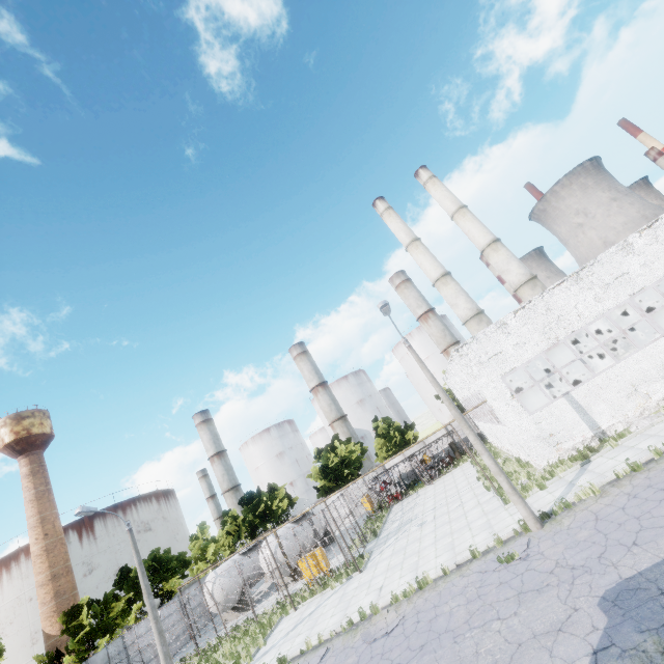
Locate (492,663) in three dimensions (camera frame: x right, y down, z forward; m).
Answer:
(3.84, 7.93, 7.95)

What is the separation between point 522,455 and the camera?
821 inches

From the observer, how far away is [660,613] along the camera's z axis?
667cm

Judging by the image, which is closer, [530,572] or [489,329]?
[530,572]

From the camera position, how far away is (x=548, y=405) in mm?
18172

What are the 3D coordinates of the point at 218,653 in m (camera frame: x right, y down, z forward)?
(-7.37, 20.84, 21.55)

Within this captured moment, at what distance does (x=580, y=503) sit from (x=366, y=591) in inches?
428

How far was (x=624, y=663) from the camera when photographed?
618 centimetres

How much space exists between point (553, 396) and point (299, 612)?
74.5 ft

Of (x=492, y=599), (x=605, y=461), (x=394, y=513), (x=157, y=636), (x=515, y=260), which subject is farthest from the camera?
(x=515, y=260)

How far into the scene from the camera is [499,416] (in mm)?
19531

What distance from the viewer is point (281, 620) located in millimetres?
20172

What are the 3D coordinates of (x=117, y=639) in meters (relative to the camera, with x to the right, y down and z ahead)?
(-16.38, 23.53, 25.39)

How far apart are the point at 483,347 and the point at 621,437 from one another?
746cm

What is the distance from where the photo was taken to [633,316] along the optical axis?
26.0 meters

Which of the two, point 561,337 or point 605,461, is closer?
point 605,461

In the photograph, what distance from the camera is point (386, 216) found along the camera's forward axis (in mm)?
45125

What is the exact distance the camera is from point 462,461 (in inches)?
1315

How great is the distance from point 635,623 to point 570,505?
6.54 meters

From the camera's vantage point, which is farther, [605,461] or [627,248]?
[627,248]

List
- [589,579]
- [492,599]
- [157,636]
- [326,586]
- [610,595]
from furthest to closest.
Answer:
1. [326,586]
2. [157,636]
3. [492,599]
4. [589,579]
5. [610,595]

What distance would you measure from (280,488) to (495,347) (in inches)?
1495

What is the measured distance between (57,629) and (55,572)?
24.3 ft
